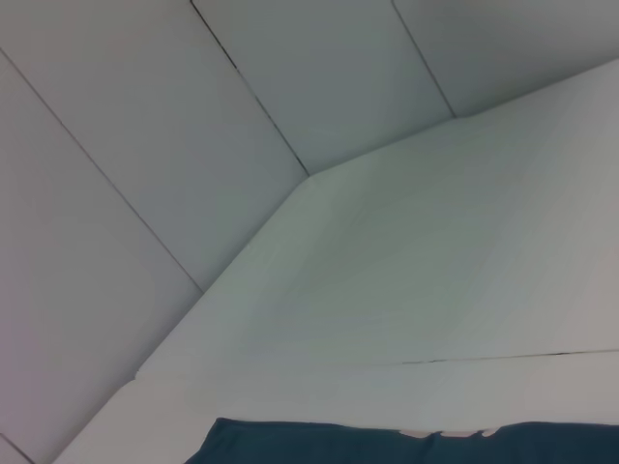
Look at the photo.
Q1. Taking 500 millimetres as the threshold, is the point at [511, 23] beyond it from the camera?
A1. yes

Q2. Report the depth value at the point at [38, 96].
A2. 947 millimetres

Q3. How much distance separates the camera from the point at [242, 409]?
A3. 655 millimetres

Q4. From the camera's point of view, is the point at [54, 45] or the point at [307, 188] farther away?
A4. the point at [307, 188]

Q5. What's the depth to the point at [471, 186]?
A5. 770 millimetres

